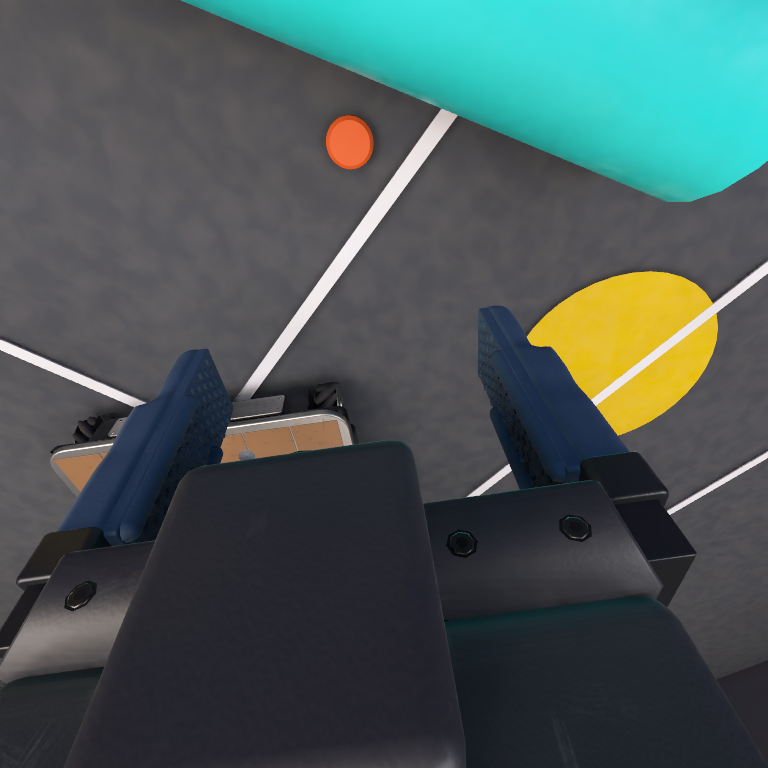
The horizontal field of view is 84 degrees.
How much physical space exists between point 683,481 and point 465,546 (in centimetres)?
141.0

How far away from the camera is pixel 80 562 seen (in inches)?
2.87

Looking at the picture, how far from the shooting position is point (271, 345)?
844 mm

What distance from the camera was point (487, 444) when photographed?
104.9cm

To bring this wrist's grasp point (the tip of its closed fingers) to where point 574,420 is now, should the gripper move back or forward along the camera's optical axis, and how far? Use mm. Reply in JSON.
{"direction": "back", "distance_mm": 60}

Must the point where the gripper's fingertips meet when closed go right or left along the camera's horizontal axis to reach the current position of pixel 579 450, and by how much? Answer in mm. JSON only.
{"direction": "right", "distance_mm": 54}

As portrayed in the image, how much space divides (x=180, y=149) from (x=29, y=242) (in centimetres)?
30.8

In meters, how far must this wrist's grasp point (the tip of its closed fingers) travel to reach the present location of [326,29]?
0.414

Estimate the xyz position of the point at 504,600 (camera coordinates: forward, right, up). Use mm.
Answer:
(59, 17, -30)

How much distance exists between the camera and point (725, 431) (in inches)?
42.41

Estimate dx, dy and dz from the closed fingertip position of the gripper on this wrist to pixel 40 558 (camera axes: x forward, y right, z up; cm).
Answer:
(-7.3, -5.5, -4.3)

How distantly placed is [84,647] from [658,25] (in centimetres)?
55.6

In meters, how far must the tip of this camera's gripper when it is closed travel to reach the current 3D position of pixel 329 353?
0.715

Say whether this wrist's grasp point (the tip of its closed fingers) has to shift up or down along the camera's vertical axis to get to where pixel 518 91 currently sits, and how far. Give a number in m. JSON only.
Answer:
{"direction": "up", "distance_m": 0.286}

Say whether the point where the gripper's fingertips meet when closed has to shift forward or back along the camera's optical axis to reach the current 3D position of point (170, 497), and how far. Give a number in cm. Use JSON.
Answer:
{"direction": "back", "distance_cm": 4.6}

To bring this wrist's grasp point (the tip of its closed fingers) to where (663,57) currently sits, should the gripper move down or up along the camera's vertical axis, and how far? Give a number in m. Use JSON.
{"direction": "up", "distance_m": 0.292}

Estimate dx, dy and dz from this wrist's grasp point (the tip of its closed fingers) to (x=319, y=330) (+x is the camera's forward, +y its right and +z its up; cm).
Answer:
(67.3, -11.3, 9.5)

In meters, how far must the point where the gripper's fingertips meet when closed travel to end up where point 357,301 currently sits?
0.659

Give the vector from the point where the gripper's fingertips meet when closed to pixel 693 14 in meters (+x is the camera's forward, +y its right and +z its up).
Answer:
(0.217, 0.284, 0.315)

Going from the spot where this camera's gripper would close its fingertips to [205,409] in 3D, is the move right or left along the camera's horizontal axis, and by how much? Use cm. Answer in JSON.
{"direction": "left", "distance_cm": 4.5}
